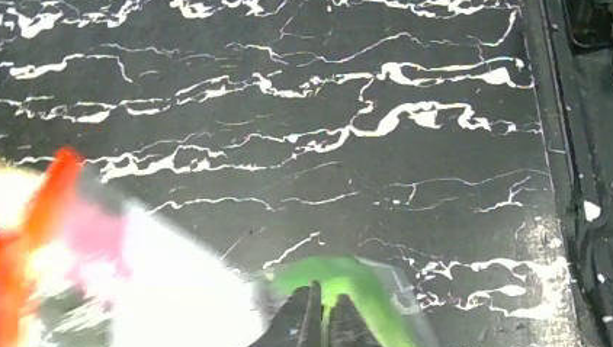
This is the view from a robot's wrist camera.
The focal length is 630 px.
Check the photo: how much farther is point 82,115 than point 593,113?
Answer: 8.5 cm.
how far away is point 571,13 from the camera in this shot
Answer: 46.9 cm.
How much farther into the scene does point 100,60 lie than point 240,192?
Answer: 9.0 cm.
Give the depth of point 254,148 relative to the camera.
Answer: 46.9 cm.
